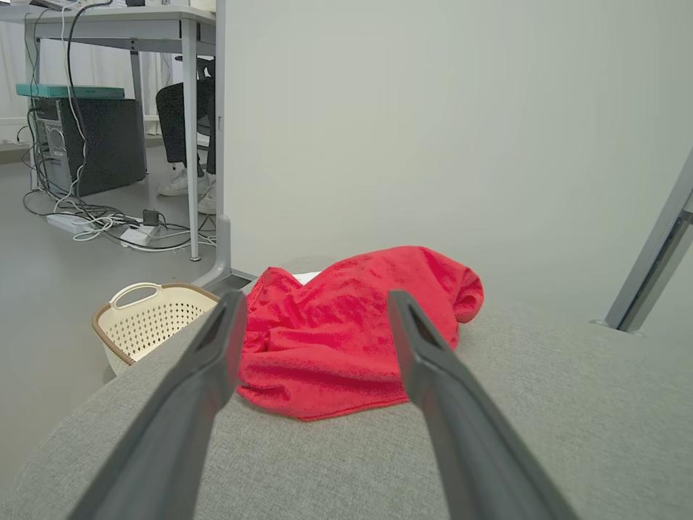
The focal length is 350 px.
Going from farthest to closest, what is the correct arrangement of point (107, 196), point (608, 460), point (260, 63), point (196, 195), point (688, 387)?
point (107, 196) → point (196, 195) → point (260, 63) → point (688, 387) → point (608, 460)

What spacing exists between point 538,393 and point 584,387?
0.173ft

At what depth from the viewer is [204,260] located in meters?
1.313

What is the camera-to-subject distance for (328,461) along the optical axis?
226 millimetres

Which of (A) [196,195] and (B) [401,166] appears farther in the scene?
(A) [196,195]

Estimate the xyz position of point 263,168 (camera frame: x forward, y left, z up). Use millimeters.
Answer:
(922, 213, 236)

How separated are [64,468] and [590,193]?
841 mm

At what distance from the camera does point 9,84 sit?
218.2cm

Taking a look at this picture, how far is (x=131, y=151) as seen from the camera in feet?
6.459

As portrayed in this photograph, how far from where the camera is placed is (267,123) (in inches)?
34.55

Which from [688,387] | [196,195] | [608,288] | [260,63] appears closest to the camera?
[688,387]

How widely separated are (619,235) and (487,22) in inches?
18.24

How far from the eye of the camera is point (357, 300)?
0.328 metres

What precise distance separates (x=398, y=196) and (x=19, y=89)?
1.826 m

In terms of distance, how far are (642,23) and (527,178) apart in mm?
286

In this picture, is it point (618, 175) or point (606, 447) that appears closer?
point (606, 447)

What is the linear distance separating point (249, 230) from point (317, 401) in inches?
32.14

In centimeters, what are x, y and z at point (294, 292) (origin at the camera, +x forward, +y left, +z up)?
(35.2, 5.2, -3.2)

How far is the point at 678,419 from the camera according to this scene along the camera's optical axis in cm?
29.4

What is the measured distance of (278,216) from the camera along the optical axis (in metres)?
0.955

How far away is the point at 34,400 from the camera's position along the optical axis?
0.656m

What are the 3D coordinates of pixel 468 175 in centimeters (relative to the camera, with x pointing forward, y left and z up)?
(75.3, -25.1, 17.4)

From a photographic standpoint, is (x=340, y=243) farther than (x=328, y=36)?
Yes
